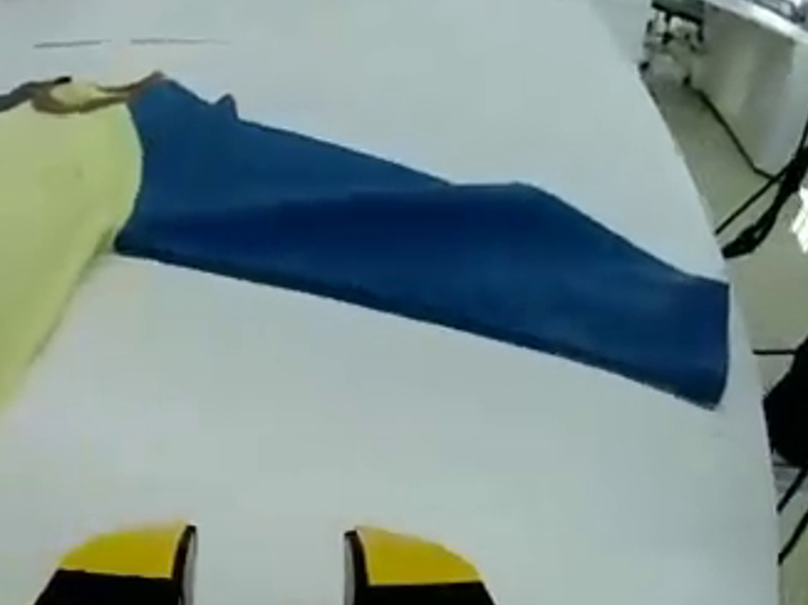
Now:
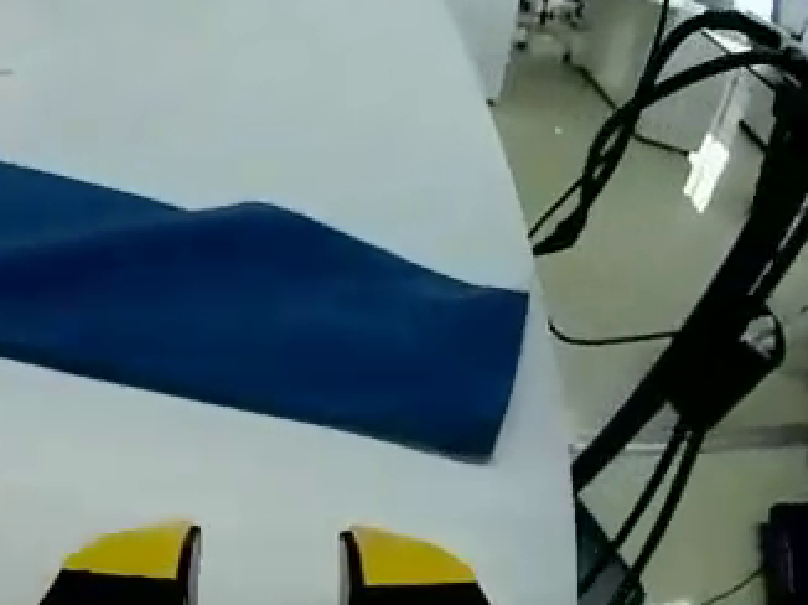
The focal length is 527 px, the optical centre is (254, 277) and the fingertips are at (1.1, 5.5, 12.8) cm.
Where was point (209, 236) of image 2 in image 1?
[468, 208]
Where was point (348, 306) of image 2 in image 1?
[582, 281]
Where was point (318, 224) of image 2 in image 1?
[566, 206]
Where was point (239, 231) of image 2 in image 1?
[495, 206]
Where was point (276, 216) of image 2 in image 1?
[533, 196]
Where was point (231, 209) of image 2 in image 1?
[496, 187]
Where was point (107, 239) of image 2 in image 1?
[374, 200]
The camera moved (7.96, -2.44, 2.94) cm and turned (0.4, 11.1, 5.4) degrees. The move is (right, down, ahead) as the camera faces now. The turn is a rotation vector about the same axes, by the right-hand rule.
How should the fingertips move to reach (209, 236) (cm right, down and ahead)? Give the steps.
Same point in image 1: (468, 208)
Lens distortion: too large to triangulate
Depth by eye: about 23.6 cm
Right of the camera = (x - centre x) * depth / focal length = (209 - 254) * 23.6 / 527 = -2.0 cm
Down from the camera = (y - centre y) * depth / focal length = (236 - 277) * 23.6 / 527 = -1.8 cm
From the fingertips = (right, down, depth) - fingertips = (-2.0, -1.8, 23.6) - (1.1, 5.5, 12.8) = (-3.1, -7.3, 10.8) cm
If I closed now, would that point be between the fingertips? no
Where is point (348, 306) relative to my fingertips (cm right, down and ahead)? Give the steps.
Same point in image 1: (582, 281)
Lens distortion: too large to triangulate
Depth by eye: about 21.1 cm
Right of the camera = (x - centre x) * depth / focal length = (348 - 254) * 21.1 / 527 = 3.8 cm
Down from the camera = (y - centre y) * depth / focal length = (306 - 277) * 21.1 / 527 = 1.2 cm
From the fingertips = (right, down, depth) - fingertips = (3.8, 1.2, 21.1) - (1.1, 5.5, 12.8) = (2.7, -4.3, 8.3) cm
If I closed now, would that point be between the fingertips? no
